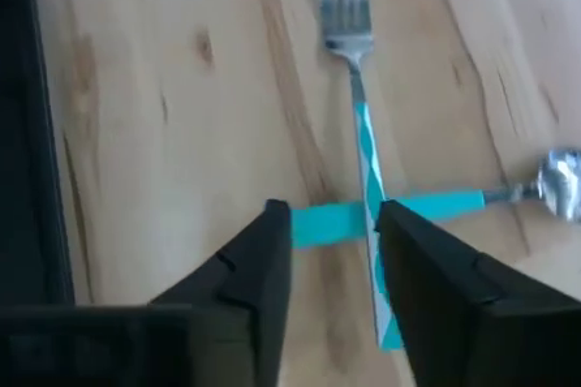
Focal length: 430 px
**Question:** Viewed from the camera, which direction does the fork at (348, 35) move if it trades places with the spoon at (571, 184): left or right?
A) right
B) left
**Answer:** A) right

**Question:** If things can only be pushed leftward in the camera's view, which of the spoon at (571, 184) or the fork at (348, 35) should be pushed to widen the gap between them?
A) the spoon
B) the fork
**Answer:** B) the fork

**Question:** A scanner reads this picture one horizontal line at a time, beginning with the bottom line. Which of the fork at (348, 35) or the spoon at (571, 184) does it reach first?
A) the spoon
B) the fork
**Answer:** A) the spoon

